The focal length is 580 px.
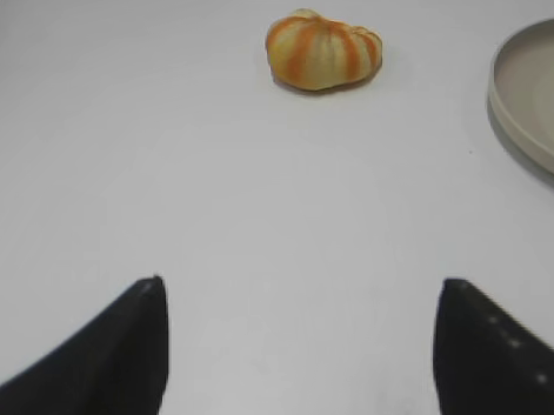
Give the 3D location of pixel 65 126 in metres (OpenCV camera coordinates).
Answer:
(-0.183, -0.071, 0.503)

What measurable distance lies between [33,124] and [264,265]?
0.827 feet

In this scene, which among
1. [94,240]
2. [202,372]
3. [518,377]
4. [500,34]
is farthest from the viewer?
[500,34]

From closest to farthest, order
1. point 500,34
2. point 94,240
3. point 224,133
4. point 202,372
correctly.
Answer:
point 202,372 → point 94,240 → point 224,133 → point 500,34

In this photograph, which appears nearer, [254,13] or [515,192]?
[515,192]

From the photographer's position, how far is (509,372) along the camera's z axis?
0.085 metres

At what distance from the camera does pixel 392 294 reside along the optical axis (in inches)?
15.23

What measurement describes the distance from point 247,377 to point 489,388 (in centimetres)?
28.1

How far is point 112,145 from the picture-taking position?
48.6 cm

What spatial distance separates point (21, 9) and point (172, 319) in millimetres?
420

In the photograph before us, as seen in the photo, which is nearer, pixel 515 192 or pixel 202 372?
pixel 202 372

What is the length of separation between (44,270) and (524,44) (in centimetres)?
44.3

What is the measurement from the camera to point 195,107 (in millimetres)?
510

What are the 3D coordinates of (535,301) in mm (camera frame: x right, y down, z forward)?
(168, 61, 379)

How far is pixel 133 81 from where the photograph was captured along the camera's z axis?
535mm

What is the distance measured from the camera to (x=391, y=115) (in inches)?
19.37

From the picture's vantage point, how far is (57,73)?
1.798 ft

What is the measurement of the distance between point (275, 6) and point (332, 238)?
0.302 m

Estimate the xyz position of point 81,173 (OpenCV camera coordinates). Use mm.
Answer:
(-156, -28, 468)

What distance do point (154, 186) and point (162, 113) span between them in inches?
3.29

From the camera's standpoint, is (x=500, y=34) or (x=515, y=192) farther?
(x=500, y=34)

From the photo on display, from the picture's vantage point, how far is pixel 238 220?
431mm

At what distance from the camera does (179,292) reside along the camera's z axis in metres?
0.396
